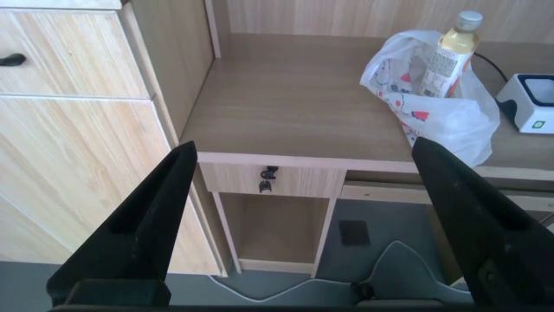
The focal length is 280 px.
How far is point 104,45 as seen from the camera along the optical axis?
1.156ft

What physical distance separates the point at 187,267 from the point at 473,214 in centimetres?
92.3

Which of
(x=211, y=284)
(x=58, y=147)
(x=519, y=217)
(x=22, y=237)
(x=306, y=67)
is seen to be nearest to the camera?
(x=519, y=217)

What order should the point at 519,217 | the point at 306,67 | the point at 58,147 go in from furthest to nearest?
the point at 306,67
the point at 58,147
the point at 519,217

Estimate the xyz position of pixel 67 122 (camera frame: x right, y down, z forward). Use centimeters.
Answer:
(-34.1, -6.7, 45.2)

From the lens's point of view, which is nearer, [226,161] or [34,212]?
[226,161]

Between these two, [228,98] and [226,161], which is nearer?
[226,161]

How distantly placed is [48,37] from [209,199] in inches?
16.46

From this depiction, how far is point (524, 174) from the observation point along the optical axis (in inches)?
19.30

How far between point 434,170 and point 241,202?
33.27 inches

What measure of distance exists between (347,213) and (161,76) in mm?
900

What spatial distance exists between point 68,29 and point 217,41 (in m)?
0.359

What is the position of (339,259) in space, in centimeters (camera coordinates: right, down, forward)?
(22.0, 34.5, 102.6)

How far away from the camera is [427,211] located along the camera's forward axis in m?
1.140

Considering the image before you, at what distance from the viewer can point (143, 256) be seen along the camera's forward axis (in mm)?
81

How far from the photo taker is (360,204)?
1157mm

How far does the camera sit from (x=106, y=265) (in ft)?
0.234

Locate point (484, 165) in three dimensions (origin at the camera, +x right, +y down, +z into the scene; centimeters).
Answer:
(35.3, 0.2, 48.7)

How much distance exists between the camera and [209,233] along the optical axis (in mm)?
727

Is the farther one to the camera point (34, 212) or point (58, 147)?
point (34, 212)

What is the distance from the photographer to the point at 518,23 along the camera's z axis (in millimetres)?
710

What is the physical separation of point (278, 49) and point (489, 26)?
54.0 centimetres

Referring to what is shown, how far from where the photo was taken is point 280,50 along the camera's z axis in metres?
0.711
